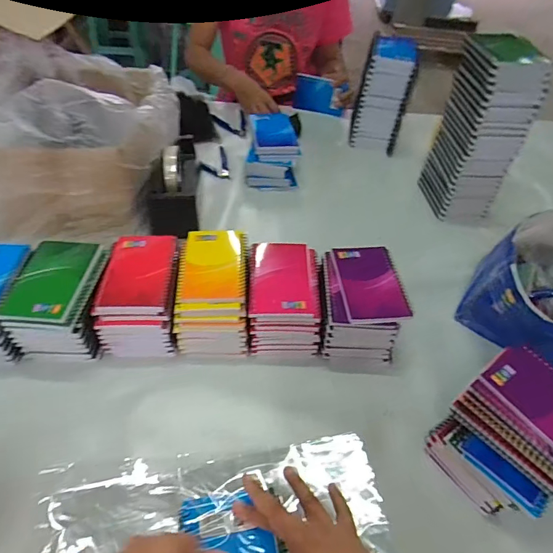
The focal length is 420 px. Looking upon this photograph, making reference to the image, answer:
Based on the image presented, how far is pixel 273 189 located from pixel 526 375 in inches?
22.25

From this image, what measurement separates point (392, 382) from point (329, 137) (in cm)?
67.5

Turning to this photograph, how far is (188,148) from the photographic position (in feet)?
2.641

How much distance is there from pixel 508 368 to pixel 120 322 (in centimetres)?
45.2

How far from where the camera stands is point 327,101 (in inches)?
43.26

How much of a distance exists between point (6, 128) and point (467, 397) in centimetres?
65.7

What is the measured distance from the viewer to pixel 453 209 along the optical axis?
0.792 meters

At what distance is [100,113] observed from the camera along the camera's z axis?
1.985 ft

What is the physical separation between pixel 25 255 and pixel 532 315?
65.3 cm

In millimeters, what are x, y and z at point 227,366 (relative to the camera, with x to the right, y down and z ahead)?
(-66, 120, 570)

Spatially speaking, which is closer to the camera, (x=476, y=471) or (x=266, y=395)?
(x=476, y=471)

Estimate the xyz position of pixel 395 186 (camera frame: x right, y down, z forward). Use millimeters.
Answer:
(261, -198, 931)

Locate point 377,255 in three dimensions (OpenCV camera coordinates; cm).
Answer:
(14.2, -2.9, 60.1)

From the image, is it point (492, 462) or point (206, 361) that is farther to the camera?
point (206, 361)

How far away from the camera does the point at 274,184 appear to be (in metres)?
0.855

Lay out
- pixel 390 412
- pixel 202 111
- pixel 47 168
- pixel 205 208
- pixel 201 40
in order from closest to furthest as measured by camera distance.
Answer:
pixel 390 412
pixel 47 168
pixel 205 208
pixel 202 111
pixel 201 40

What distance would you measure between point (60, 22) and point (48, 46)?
0.164ft

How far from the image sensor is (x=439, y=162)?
0.815m

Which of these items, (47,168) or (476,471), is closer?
(476,471)

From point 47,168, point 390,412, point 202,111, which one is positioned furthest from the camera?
point 202,111

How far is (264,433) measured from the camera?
514 millimetres

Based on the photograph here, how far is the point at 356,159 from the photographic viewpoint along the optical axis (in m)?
0.994

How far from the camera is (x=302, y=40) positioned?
1.279 meters
